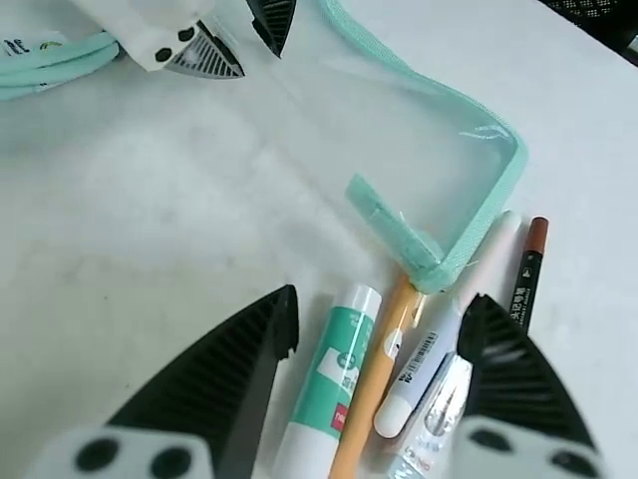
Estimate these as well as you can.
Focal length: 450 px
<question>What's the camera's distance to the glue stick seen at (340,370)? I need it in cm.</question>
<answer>17.2 cm</answer>
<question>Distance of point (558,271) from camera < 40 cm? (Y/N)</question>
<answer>Y</answer>
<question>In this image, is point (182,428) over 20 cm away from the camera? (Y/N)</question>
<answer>N</answer>
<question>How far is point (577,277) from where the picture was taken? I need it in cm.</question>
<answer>25.8 cm</answer>
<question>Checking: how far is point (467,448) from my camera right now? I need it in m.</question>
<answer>0.076 m</answer>
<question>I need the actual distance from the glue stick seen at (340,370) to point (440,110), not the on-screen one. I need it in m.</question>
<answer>0.178 m</answer>
